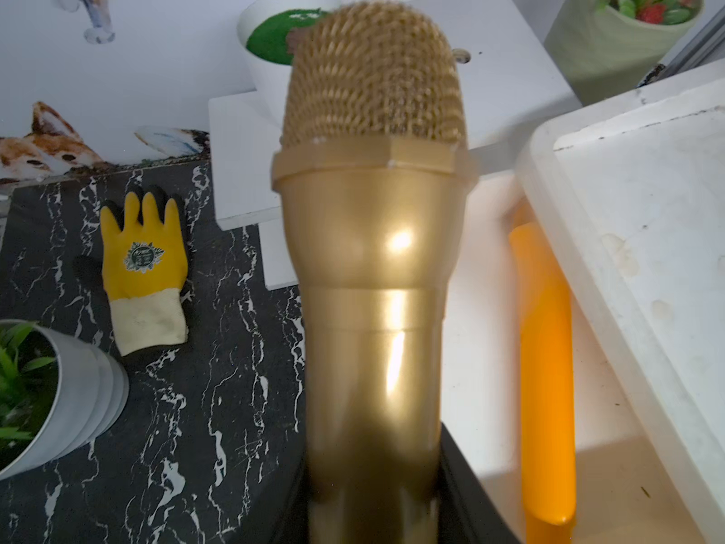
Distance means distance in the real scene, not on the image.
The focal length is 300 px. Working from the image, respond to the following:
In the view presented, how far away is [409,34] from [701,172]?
257 millimetres

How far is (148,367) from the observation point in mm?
394

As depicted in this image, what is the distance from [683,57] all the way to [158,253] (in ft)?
2.828

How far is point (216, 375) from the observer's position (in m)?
0.391

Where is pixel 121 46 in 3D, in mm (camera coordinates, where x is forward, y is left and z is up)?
(367, 284, 251)

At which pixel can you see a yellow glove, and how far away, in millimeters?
[145, 264], 414 millimeters

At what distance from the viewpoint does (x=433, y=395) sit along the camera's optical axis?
0.070 meters

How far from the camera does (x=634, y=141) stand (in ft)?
0.671

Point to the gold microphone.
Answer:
[374,282]

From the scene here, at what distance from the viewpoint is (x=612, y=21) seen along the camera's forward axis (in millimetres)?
233

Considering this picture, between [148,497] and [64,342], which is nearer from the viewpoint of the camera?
[64,342]

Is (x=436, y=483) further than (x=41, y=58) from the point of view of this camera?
No

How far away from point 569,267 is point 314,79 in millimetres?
188

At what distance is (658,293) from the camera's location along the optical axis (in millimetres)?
173

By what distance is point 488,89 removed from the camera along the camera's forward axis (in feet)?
0.774

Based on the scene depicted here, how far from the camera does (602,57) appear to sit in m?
0.253

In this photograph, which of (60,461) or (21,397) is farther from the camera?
(60,461)

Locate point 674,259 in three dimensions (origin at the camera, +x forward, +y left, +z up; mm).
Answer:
(178, -191, 7)

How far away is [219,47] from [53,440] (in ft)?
1.403
